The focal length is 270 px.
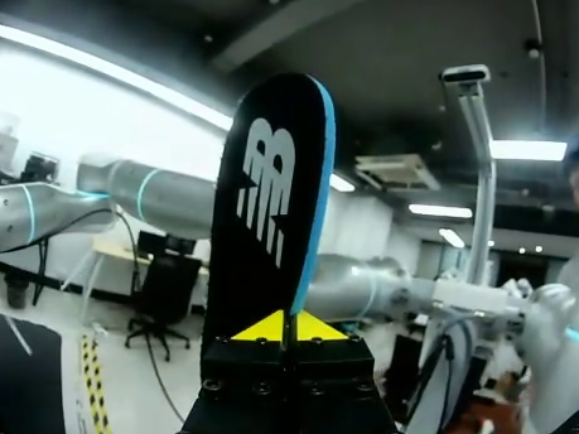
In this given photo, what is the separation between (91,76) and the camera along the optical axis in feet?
6.88

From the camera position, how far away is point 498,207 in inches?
141.65

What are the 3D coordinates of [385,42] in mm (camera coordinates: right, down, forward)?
(894, -1637, 1989)

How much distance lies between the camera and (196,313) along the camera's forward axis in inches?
125.06

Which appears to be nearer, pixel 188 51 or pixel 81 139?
pixel 81 139

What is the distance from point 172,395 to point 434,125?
388.7cm

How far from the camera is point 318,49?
7.784 ft

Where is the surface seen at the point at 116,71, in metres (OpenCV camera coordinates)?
(-1.833, -1.523, 2.061)

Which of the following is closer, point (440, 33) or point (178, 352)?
point (440, 33)

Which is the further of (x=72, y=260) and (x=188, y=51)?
(x=188, y=51)

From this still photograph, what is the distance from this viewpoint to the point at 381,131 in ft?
11.42

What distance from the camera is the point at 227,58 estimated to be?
2.39 m

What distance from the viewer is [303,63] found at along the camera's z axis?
8.683 feet

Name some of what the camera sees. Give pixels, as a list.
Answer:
- insole (273, 206)

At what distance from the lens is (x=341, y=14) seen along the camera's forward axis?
1825 mm

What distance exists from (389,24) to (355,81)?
0.95 metres

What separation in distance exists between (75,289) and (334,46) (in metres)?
3.82

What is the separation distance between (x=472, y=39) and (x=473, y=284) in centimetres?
226.5
